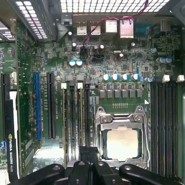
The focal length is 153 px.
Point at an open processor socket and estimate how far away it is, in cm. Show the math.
Pixel: (121, 145)
Endpoints: (96, 138), (147, 136)
Apparent span = √((147 - 96)² + (138 - 136)²) = 51 px
True span ≈ 7.2 cm
Distance from the camera = focal length · true span / apparent span = 153 · 7.2 / 51 = 21.6 cm
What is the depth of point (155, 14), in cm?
17.9
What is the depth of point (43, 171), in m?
0.098
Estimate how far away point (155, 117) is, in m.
0.215
